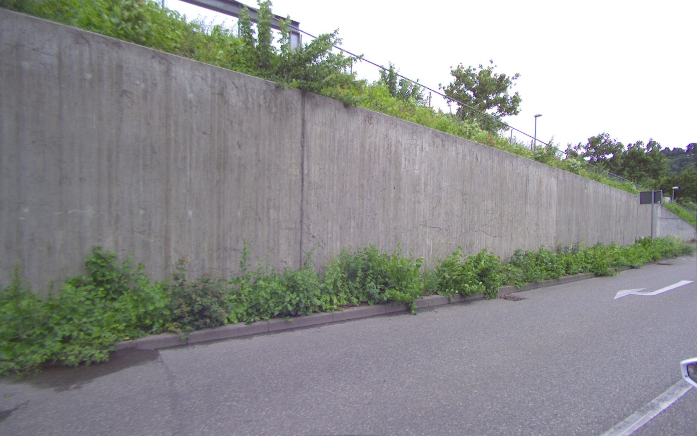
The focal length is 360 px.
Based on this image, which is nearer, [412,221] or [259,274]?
[259,274]

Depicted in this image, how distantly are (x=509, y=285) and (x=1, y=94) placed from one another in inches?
360

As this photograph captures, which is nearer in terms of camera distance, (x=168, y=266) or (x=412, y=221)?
(x=168, y=266)

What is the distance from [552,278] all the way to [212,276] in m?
8.22

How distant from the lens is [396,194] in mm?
7937

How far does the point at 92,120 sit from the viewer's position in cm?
490

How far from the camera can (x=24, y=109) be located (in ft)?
14.9

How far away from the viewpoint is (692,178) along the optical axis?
44.5m

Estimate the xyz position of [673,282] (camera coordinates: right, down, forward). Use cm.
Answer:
(813, 150, 903)

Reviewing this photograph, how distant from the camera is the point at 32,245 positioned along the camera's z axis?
464cm

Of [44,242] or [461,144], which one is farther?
[461,144]

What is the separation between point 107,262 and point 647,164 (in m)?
44.1

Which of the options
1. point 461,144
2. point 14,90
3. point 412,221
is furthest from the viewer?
point 461,144

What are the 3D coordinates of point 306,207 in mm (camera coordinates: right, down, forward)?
(-840, -238, 6656)

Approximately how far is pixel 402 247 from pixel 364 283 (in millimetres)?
2299

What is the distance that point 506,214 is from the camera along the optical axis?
1055 centimetres

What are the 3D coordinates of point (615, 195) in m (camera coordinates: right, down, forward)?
(12.41, -1.12, 16.80)

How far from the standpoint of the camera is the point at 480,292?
7.34 m

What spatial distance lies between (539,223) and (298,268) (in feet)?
29.7

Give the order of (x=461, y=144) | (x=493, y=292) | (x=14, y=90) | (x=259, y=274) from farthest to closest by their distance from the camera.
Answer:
(x=461, y=144) > (x=493, y=292) > (x=259, y=274) > (x=14, y=90)

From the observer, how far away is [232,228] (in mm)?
5926

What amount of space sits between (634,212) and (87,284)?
2331 centimetres

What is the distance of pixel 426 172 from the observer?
27.7ft
